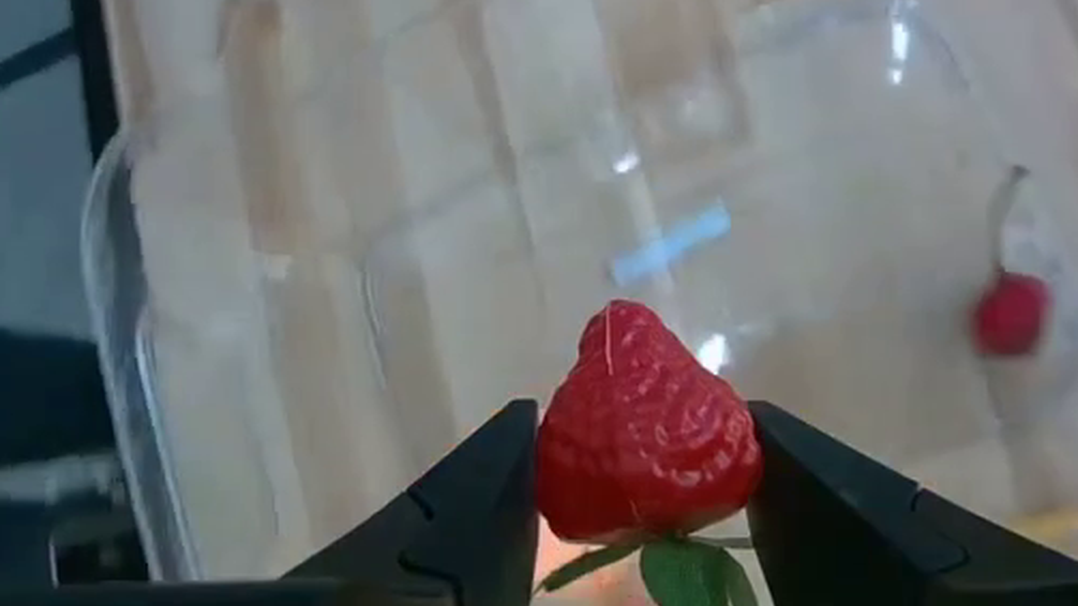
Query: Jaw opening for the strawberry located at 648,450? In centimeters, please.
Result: 2.8 cm
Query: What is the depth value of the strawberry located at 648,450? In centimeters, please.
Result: 8.8 cm
